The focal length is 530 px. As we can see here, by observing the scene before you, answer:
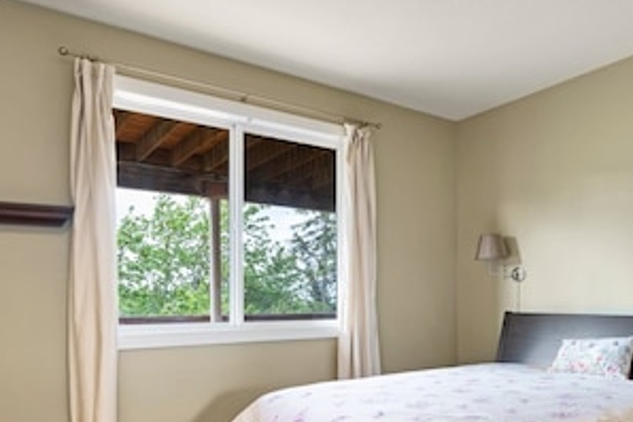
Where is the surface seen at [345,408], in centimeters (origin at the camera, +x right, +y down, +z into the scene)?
(14, 94, 239)

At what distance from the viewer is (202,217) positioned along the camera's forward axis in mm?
3852

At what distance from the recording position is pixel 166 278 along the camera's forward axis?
12.0 ft

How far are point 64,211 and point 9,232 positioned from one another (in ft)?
1.04

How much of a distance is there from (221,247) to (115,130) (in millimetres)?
999

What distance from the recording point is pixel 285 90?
13.8 feet

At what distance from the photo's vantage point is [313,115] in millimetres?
4305

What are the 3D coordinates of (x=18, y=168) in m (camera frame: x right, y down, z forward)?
(-1.66, -0.20, 3.23)

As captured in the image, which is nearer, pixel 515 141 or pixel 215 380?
pixel 215 380

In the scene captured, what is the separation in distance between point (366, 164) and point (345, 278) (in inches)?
37.6

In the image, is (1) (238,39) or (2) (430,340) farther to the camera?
(2) (430,340)

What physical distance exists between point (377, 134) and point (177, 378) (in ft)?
8.38

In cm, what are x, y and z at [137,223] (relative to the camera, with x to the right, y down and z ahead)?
(-115, 12, 361)

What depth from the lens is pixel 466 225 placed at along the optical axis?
490 centimetres

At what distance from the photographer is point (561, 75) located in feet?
13.4

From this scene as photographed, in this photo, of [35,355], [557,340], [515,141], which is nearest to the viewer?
[35,355]

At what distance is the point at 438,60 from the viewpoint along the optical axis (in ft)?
12.9

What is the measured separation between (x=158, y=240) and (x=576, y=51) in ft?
10.3

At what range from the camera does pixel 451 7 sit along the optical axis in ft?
10.7

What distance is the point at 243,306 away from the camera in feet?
12.7

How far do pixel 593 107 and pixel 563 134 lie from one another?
0.29 m

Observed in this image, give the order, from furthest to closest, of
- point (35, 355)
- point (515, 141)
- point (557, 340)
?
1. point (515, 141)
2. point (557, 340)
3. point (35, 355)

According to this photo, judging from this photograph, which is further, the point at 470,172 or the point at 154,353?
the point at 470,172
